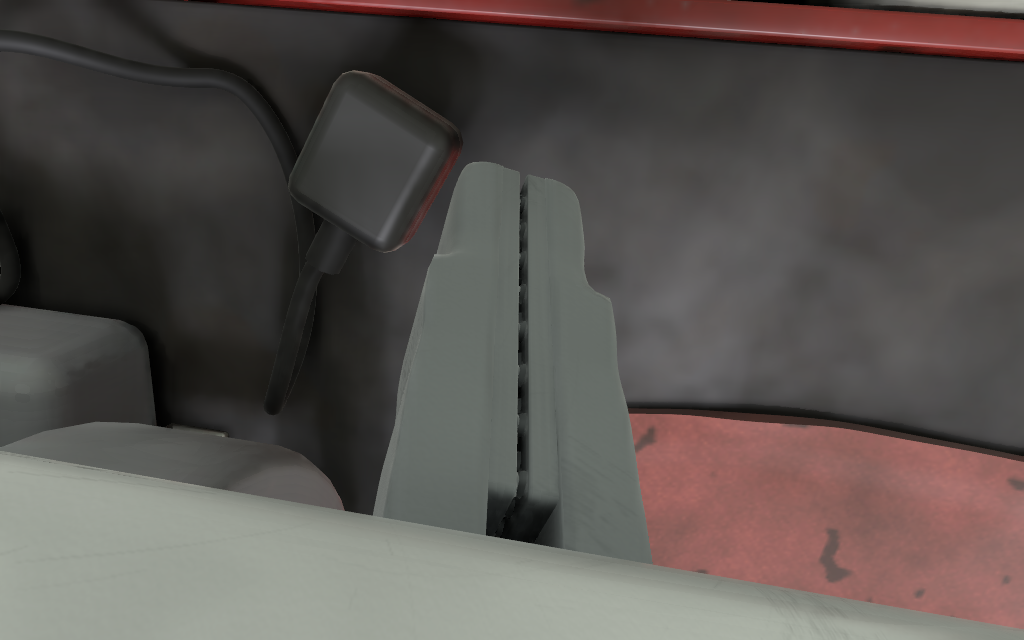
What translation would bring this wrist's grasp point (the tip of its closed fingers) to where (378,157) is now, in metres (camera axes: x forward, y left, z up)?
(0.030, 0.034, 0.011)

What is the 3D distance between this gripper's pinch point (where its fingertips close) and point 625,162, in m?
0.074

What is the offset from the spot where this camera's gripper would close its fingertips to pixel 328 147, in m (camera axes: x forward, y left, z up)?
(0.031, 0.048, 0.014)

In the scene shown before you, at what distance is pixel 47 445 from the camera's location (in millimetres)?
138

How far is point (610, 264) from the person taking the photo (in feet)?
0.708

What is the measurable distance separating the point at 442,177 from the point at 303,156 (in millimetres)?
37

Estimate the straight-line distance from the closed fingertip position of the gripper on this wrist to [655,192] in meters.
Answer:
0.079

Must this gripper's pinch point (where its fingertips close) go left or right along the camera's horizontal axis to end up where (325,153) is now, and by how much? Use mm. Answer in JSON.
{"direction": "left", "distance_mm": 49}

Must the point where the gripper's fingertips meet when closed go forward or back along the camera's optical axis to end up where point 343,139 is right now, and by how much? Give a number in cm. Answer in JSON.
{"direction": "forward", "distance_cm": 3.0}

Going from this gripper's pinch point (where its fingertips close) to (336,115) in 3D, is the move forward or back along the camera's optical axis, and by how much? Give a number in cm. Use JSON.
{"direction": "forward", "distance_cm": 2.8}

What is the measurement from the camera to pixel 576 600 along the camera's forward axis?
1.87 inches

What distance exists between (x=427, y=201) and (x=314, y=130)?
35mm

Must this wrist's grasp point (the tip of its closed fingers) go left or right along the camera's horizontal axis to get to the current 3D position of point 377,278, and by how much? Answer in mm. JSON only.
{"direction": "left", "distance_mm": 46}

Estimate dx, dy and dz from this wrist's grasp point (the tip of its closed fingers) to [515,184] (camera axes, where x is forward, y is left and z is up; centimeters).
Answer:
(-2.6, -0.1, -0.8)

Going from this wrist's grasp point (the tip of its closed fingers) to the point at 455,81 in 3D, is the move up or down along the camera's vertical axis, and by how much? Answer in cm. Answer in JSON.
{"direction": "up", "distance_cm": 4.2}

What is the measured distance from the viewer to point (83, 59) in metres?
0.193

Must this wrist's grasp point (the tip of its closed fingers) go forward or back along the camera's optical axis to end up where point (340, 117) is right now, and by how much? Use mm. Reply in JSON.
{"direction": "forward", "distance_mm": 28}

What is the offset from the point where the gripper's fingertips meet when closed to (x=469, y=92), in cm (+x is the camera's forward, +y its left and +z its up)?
(6.3, 1.3, 3.9)

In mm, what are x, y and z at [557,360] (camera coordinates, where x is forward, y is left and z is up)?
(85, -6, -5)

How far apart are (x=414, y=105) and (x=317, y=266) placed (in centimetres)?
5.3
